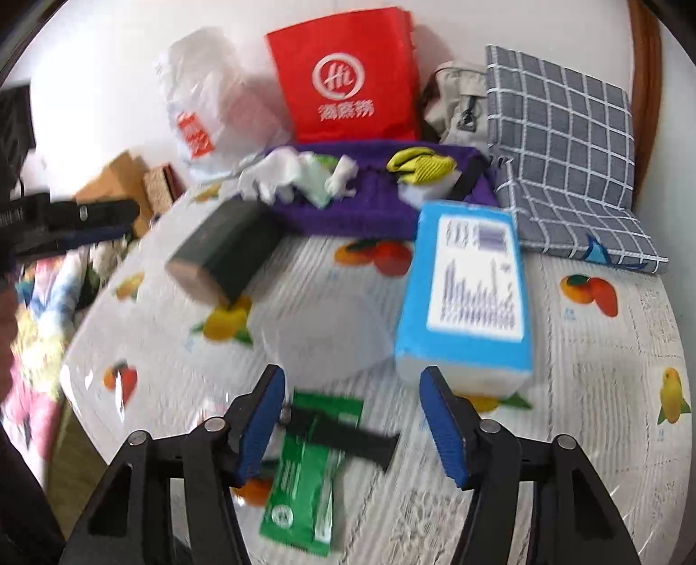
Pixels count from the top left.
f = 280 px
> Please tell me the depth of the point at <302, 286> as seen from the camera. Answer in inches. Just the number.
11.1
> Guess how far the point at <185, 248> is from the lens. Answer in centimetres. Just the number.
26.6
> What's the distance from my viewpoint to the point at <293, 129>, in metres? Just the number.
0.501
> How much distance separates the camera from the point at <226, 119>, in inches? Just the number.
15.4
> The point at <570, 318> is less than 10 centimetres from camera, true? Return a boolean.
false
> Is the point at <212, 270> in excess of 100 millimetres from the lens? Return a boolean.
true
